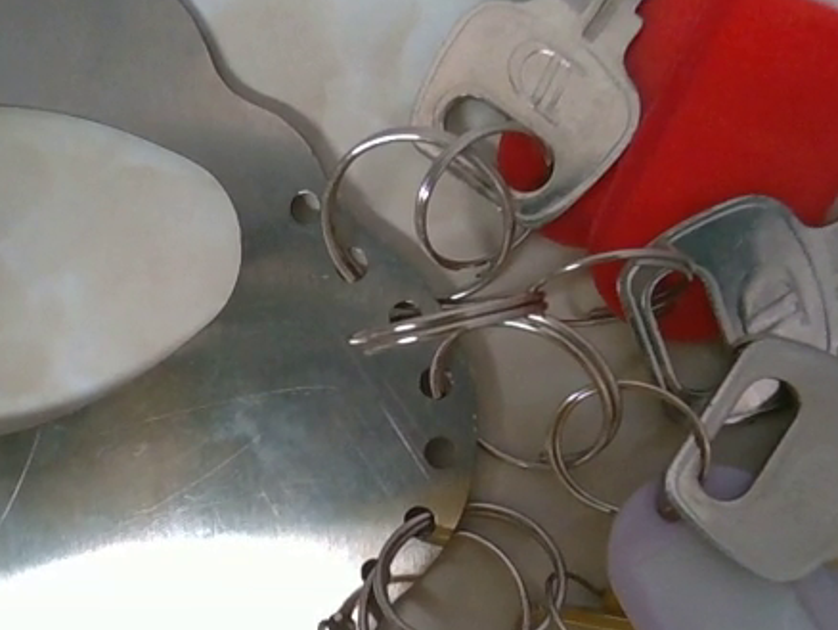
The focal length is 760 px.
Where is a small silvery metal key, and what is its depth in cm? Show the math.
Position in the image: (542, 58)
Edge pixels: (504, 2), (637, 124)
Apparent size = √((637 - 504)² + (124 - 2)²) = 180 px
Real size ≈ 2.2 cm
Depth = focal length · real size / apparent size = 760 · 2.2 / 180 = 9.3 cm
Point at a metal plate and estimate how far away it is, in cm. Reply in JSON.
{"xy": [155, 535], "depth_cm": 11.6}
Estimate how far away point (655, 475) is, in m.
0.093
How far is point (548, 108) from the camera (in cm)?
8.8
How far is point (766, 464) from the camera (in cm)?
8.7
